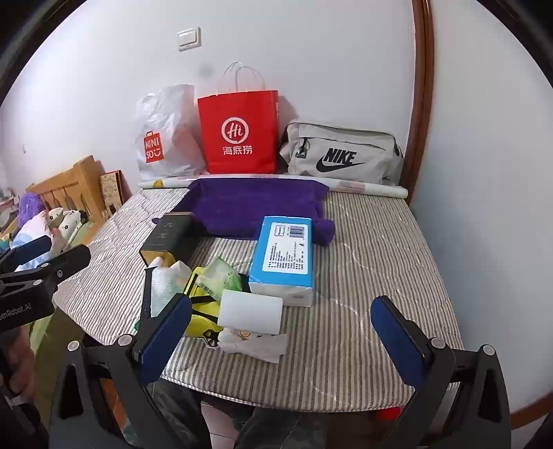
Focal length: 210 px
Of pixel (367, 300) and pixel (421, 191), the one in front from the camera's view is pixel (367, 300).
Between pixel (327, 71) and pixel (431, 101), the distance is 370 mm.
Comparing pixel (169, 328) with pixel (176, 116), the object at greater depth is pixel (176, 116).
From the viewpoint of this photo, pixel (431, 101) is 474 mm away.
